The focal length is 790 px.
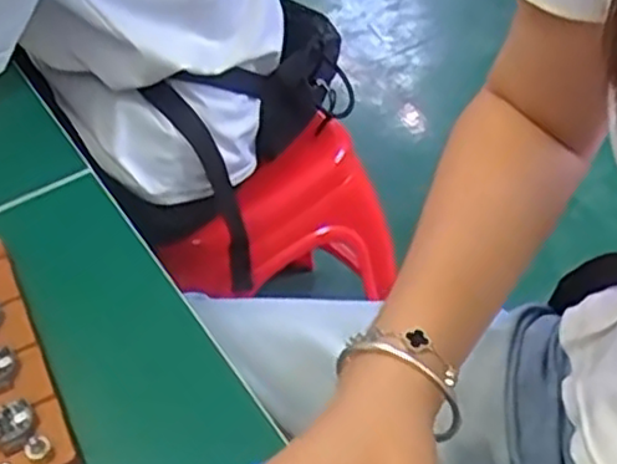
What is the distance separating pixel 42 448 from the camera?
38.1 centimetres

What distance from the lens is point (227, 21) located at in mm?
714

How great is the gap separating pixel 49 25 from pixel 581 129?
0.42 meters

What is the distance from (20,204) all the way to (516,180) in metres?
0.33

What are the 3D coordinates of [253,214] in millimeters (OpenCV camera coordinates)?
(-60, -19, 859)

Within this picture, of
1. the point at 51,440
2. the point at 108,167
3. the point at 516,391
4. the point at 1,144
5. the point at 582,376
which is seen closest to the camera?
the point at 51,440

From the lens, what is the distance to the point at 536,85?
403 mm

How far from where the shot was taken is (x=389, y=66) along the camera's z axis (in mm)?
1813

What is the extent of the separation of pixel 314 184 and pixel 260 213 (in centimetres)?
7.7

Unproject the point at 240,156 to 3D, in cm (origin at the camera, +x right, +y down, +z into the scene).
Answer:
(-6.8, -7.6, 79.0)

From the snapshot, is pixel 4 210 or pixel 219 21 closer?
pixel 4 210

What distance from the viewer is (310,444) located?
0.942 feet

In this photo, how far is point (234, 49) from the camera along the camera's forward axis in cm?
72.9

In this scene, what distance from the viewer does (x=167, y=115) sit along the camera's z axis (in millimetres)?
732

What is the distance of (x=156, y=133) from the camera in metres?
0.73

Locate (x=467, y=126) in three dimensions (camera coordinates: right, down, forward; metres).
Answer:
(0.084, -0.056, 0.423)

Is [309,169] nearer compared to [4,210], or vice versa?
[4,210]

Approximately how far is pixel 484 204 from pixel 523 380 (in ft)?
0.58

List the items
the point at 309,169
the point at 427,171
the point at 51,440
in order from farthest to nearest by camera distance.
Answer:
1. the point at 427,171
2. the point at 309,169
3. the point at 51,440

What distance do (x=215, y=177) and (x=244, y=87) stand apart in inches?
3.60

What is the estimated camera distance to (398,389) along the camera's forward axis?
30.7 centimetres

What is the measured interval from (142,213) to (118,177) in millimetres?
40

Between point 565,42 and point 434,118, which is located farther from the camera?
point 434,118
